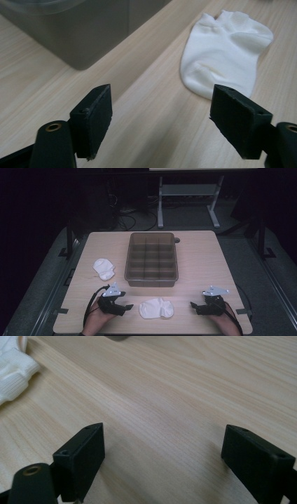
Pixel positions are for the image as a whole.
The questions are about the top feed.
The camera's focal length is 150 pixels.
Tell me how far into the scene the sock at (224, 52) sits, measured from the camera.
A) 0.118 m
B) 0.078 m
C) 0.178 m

C

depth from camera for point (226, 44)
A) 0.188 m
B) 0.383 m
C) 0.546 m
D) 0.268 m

A

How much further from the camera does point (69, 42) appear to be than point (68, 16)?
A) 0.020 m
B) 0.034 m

A

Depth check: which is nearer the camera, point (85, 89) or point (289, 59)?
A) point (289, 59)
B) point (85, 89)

B

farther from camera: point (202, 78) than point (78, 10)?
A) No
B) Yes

B

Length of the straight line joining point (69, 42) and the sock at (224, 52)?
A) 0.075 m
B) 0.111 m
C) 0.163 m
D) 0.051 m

C

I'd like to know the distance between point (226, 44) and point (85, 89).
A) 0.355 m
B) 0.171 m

B

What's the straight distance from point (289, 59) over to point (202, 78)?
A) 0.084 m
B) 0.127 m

B

